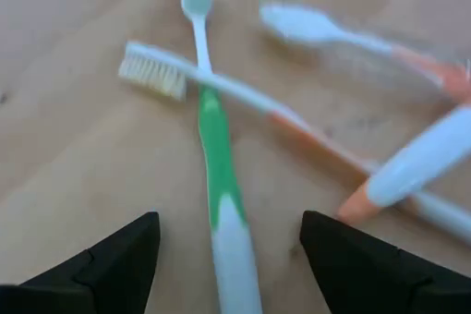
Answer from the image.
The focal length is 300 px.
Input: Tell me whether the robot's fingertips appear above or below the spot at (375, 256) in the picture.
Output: above
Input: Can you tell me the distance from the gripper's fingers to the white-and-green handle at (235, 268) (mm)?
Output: 28 millimeters
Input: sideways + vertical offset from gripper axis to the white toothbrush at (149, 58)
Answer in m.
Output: left 0.029 meters and up 0.056 meters
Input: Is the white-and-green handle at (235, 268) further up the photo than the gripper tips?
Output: no
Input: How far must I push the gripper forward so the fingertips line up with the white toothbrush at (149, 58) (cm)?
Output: 1.5 centimeters
